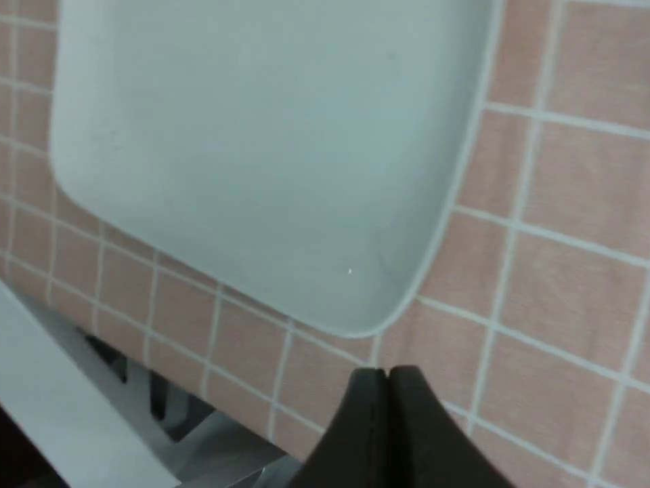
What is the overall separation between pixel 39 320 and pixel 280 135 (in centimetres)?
25.5

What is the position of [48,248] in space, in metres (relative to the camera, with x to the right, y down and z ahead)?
(-0.193, 0.003, 0.445)

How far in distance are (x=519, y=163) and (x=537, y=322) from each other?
2.44 inches

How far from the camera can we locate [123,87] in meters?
0.347

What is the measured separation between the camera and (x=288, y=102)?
0.954 ft

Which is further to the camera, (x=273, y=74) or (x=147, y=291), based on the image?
(x=147, y=291)

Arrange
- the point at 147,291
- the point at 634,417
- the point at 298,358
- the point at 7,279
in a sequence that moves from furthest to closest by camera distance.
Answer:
the point at 7,279, the point at 147,291, the point at 298,358, the point at 634,417

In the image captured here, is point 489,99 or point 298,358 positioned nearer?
point 489,99

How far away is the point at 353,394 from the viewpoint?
10.2cm

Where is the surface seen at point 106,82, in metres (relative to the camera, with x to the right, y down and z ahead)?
(-0.120, -0.089, 0.351)

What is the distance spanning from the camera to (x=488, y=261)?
0.245 metres

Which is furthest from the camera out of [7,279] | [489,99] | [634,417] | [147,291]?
[7,279]

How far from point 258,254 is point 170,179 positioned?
0.231 feet

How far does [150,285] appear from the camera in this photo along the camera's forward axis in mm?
387

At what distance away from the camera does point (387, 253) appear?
266 mm

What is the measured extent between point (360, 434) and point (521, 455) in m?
0.183

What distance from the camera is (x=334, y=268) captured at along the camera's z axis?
284 millimetres

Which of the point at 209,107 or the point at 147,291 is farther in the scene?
the point at 147,291

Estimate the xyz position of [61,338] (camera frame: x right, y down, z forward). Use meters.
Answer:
(-0.180, 0.065, 0.434)

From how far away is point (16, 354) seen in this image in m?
0.465

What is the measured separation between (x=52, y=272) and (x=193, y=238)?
0.551ft

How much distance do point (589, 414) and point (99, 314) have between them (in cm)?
32.3

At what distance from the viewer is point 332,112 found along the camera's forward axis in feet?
0.910
